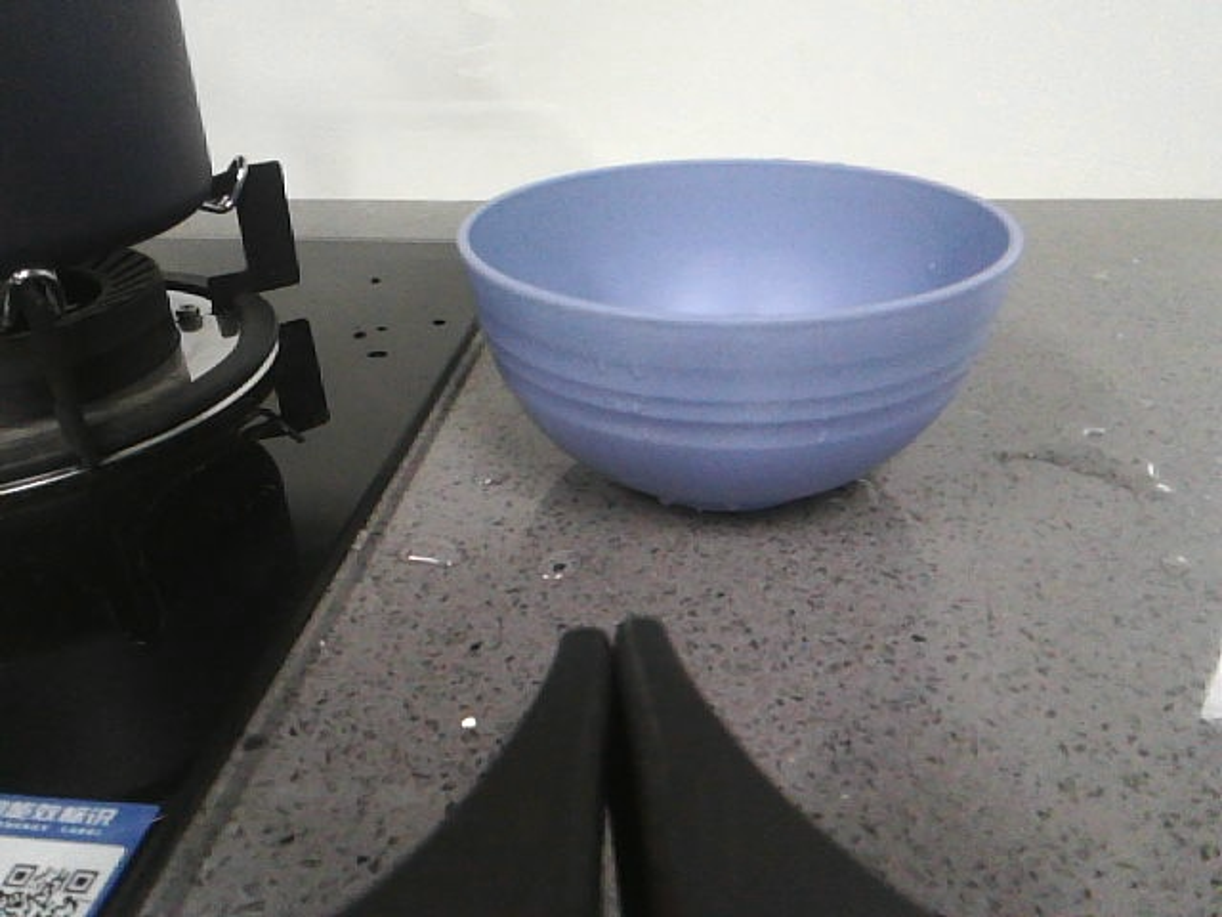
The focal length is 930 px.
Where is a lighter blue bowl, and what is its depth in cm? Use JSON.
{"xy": [743, 325], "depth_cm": 18.8}
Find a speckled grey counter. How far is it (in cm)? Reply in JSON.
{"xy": [955, 633], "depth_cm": 21.8}
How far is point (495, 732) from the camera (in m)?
0.20
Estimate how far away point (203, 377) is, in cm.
31.9
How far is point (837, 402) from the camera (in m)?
0.20
